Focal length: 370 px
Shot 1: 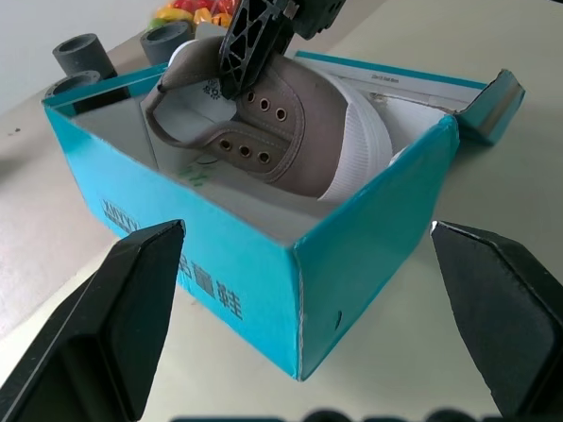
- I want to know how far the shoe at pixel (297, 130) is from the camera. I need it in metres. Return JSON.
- {"answer_m": 0.212}
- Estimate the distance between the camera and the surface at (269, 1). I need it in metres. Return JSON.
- {"answer_m": 0.187}
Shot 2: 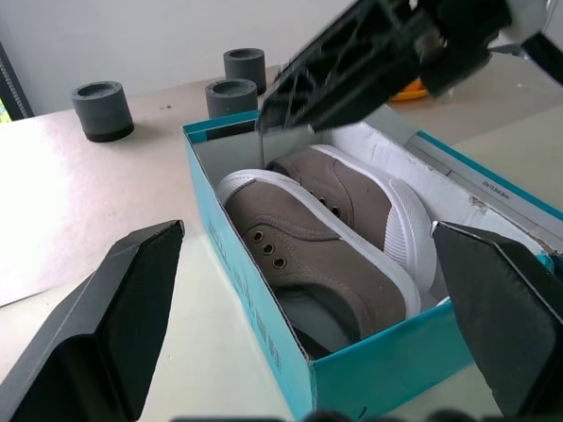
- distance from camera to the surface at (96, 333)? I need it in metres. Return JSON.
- {"answer_m": 0.058}
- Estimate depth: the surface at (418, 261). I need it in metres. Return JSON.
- {"answer_m": 0.218}
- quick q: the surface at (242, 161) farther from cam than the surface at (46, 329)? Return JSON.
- {"answer": true}
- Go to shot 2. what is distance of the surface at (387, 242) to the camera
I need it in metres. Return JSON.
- {"answer_m": 0.235}
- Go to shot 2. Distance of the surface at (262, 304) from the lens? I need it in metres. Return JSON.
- {"answer_m": 0.178}
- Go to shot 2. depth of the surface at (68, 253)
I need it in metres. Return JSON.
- {"answer_m": 0.309}
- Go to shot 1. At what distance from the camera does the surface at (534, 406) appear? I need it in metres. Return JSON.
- {"answer_m": 0.065}
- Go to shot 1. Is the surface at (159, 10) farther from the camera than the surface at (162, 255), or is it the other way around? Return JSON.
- {"answer": "surface at (159, 10)"}
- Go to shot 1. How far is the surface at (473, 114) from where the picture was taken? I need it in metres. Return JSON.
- {"answer_m": 0.251}
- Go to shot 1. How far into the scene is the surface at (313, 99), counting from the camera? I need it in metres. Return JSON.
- {"answer_m": 0.205}
